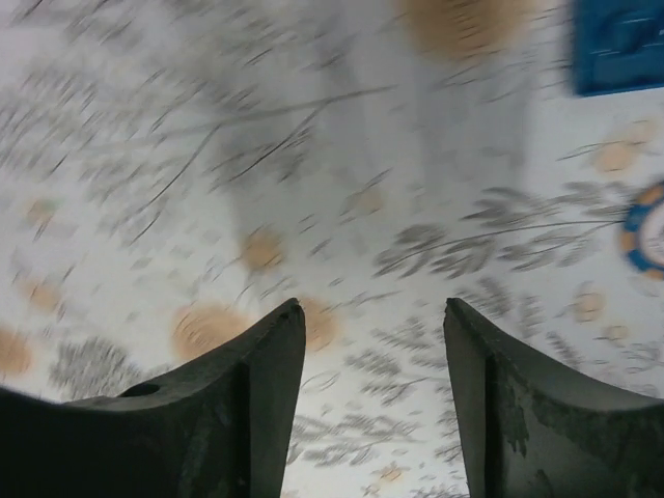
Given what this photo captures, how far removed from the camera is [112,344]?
21.6cm

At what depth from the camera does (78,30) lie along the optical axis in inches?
6.30

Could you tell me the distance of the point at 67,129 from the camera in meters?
0.175

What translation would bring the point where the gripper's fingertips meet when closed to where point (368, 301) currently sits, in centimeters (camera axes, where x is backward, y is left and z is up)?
(-3.9, -0.1, -0.2)

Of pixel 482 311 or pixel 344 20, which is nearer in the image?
pixel 344 20

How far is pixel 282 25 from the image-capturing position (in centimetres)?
14.9

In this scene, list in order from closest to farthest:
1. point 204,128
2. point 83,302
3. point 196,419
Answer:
point 196,419, point 204,128, point 83,302

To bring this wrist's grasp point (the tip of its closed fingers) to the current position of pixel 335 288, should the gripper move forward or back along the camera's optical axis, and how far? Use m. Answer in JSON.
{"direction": "forward", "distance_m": 0.039}

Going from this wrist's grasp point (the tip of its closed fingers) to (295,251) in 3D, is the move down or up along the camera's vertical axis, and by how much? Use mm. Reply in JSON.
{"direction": "up", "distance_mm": 19}

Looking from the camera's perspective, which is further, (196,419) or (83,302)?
(83,302)

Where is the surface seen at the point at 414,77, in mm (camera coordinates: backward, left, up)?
(-149, -28, 58)

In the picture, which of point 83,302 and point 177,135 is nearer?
point 177,135

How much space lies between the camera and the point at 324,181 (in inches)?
6.65

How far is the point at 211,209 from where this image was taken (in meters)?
0.180

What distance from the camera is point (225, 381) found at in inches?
3.26

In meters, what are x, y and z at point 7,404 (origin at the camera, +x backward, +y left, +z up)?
(-0.038, 0.026, -0.012)

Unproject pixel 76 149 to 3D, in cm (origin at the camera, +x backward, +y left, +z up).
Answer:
(-17.8, 9.5, 3.7)

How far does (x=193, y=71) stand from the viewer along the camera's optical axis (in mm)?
160

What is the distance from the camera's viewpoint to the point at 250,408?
0.289ft

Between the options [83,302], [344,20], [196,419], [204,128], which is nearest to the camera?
[196,419]

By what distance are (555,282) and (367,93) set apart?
0.340 ft

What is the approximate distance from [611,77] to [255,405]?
0.138m

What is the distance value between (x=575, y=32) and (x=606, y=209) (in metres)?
0.065

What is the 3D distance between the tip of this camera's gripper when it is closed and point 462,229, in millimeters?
49

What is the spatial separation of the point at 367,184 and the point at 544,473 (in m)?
0.123

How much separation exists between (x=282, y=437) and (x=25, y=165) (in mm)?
148
